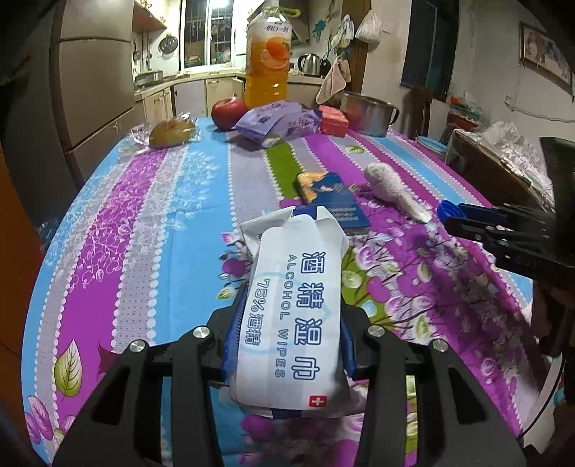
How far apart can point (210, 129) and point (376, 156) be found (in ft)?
1.15

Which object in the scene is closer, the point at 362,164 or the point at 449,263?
the point at 449,263

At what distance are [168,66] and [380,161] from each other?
3373mm

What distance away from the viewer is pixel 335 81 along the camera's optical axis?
115.4 cm

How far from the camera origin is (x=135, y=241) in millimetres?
184

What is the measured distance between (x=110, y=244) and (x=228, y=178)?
168 millimetres

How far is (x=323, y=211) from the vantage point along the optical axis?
14.0 cm

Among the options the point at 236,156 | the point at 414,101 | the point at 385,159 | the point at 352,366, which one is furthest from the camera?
the point at 414,101

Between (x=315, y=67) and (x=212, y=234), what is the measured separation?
1762 mm

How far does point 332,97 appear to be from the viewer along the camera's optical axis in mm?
1234

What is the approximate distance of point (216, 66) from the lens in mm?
2393

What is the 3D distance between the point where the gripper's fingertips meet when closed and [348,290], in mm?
61

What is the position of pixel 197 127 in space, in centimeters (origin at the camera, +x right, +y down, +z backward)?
(-19.5, -23.2, -39.5)

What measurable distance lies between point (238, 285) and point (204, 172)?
0.619 feet

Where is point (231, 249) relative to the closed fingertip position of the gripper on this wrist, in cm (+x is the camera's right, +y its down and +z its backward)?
(-5.0, -2.4, -5.8)

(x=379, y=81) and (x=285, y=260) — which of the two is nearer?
(x=285, y=260)

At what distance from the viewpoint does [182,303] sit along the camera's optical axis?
0.481 ft

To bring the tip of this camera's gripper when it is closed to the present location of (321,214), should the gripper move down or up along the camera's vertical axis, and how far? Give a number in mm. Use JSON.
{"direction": "up", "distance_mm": 49}

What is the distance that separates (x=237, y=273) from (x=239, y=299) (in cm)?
7.3

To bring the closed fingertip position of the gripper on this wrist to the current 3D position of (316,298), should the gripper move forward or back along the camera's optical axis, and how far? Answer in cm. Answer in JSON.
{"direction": "back", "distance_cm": 4.1}

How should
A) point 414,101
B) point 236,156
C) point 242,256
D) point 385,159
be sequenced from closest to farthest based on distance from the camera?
point 242,256, point 236,156, point 385,159, point 414,101

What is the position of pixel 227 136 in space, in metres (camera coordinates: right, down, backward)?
(-0.119, -0.193, -0.382)

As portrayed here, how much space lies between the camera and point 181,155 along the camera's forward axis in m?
0.32

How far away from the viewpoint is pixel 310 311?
87mm

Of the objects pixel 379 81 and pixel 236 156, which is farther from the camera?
pixel 379 81

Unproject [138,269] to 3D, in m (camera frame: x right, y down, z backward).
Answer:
(-0.135, 0.029, -0.162)

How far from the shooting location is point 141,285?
152 mm
